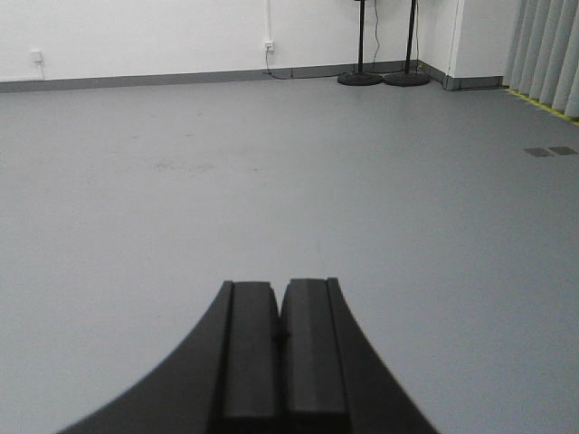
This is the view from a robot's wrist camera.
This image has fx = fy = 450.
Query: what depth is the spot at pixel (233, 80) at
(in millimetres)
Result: 3914 millimetres
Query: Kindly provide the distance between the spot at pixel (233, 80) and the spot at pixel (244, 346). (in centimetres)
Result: 396.4 centimetres
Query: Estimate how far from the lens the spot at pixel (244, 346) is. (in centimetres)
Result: 11.6 centimetres
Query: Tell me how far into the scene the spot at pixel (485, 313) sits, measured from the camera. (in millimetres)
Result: 1319 millimetres
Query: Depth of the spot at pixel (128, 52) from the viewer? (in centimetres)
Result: 376.6 centimetres
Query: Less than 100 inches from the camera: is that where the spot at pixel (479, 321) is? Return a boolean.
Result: true
